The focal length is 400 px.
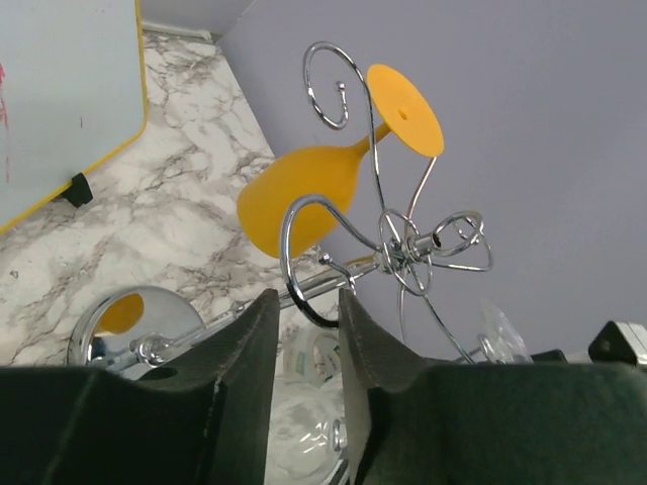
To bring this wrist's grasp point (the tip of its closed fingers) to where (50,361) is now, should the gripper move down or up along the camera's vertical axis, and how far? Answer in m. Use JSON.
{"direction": "down", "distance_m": 0.083}

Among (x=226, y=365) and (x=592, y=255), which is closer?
(x=226, y=365)

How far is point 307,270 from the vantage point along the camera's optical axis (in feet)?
2.256

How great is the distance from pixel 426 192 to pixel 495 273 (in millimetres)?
175

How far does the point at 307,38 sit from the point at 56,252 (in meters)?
0.519

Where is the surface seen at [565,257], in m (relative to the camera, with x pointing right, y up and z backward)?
(0.357, -0.015, -0.588)

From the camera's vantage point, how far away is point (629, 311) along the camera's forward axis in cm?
56.9

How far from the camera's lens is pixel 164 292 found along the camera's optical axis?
44.0cm

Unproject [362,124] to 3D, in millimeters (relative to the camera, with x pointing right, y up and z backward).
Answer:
(61, 210, -677)

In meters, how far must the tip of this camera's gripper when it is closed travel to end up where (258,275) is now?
0.455

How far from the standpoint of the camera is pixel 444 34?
1.889 ft

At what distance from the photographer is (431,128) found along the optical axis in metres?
0.281

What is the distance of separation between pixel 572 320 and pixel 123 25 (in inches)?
27.93

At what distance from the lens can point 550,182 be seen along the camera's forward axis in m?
0.568

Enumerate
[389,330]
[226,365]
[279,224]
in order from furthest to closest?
1. [389,330]
2. [279,224]
3. [226,365]

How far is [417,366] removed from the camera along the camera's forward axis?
3.06 inches

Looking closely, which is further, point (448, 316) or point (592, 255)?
point (448, 316)

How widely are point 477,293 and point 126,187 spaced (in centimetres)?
55.7

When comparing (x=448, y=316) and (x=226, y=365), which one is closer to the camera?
(x=226, y=365)

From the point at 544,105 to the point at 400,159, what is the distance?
220 mm

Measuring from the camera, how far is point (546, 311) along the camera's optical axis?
627 mm

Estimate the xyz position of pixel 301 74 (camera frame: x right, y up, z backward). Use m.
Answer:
(-0.045, 0.307, -0.700)

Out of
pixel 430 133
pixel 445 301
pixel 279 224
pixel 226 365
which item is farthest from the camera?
pixel 445 301

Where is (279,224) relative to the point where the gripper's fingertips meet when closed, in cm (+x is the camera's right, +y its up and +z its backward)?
(-3.3, 3.8, -18.2)

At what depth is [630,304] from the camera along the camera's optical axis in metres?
0.565

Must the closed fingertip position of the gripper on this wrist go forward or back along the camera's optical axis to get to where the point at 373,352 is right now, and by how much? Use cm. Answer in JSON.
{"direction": "back", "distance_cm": 6.2}

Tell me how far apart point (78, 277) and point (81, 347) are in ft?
0.246
